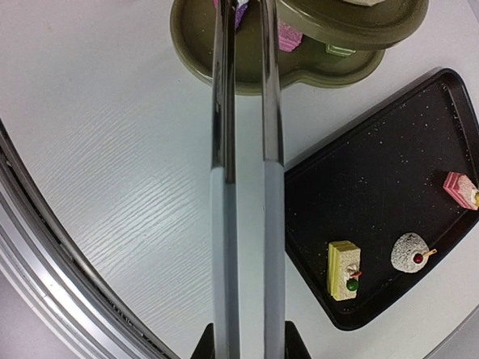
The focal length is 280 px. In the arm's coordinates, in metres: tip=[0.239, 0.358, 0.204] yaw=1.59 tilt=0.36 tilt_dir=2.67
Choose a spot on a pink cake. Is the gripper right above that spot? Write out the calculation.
Pink cake: at (459, 186)
Where the gripper would land: (217, 215)
Gap right in the image ≈ 0.323 m
Gap up in the image ≈ 0.025 m
Image right, in the arm's axes = (cos(yaw), sin(yaw)) = (cos(1.59), sin(1.59)) = (-0.019, 1.000)
Image up, in the arm's axes = (-sin(yaw), cos(yaw)) = (-1.000, -0.019)
Move = gap right × image right + gap up × image up = 0.323 × (-0.019, 1.000) + 0.025 × (-1.000, -0.019) = (-0.031, 0.323) m
New position = tip + move = (0.239, 0.358) + (-0.031, 0.323) = (0.208, 0.681) m
Distance to move = √((-0.031)² + 0.323²) = 0.324 m
Lined up (within 0.02 m)? 0.324 ≥ 0.02, so no
